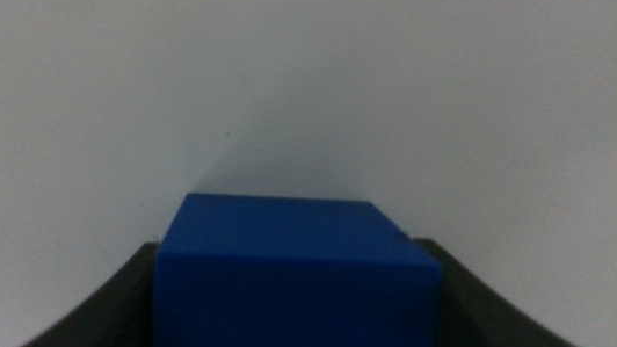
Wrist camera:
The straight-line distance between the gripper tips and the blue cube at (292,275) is 0.024 meters.
